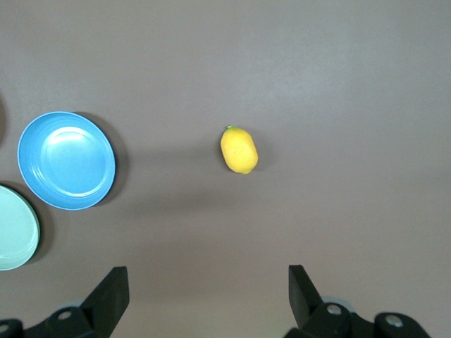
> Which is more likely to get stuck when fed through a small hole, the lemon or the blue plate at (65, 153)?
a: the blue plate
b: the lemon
a
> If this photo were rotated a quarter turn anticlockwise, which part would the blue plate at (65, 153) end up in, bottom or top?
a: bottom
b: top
a
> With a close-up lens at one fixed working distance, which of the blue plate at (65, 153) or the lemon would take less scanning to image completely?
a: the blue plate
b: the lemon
b
